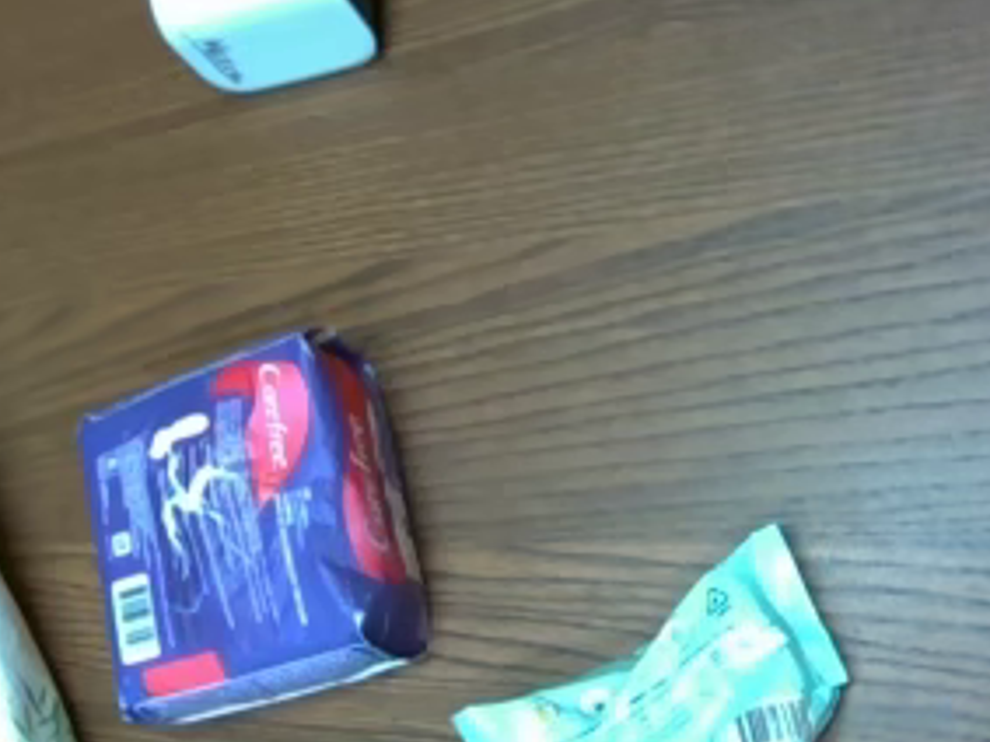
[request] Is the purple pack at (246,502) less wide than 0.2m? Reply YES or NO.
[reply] YES
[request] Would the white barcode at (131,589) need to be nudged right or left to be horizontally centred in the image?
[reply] right
